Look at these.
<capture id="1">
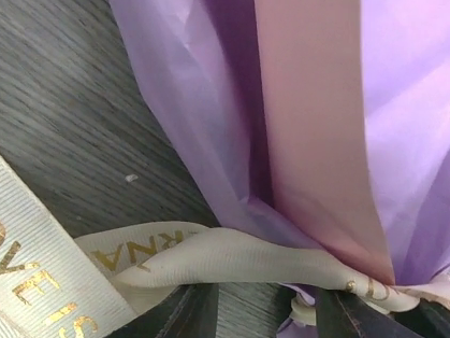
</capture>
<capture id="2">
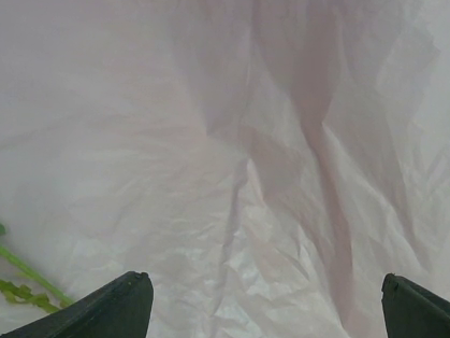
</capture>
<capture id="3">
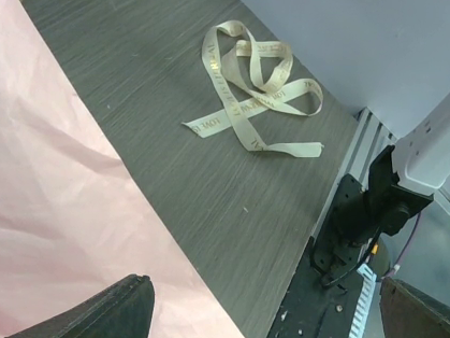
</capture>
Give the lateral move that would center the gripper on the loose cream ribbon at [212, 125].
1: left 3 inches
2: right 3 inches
1: left 3 inches
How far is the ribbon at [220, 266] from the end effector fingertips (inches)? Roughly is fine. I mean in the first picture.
1 inch
